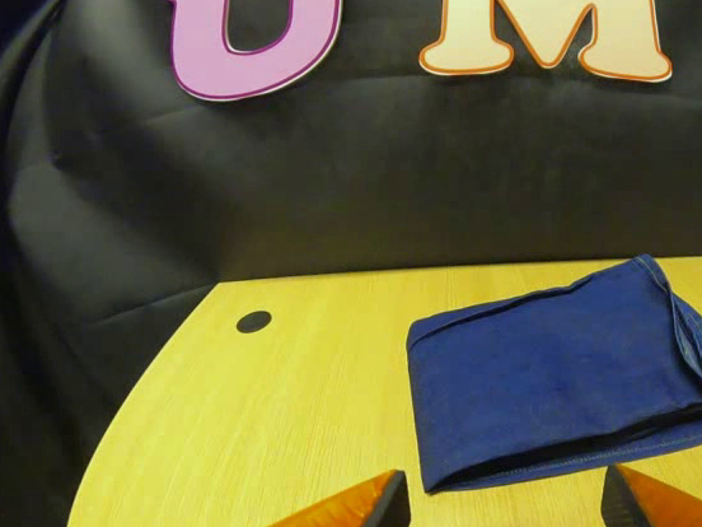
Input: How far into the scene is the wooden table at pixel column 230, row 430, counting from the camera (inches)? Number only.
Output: 15.8
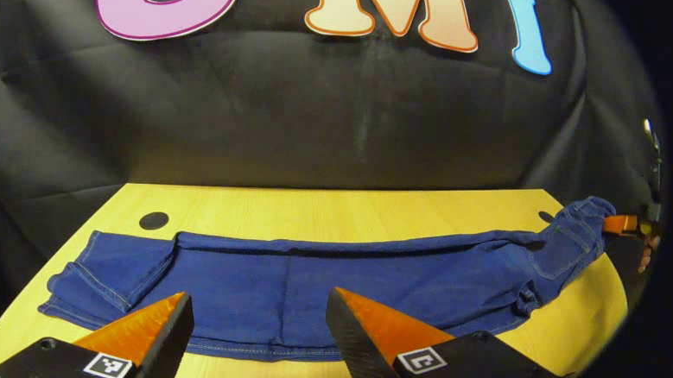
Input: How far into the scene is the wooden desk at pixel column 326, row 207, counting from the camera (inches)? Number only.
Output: 20.2
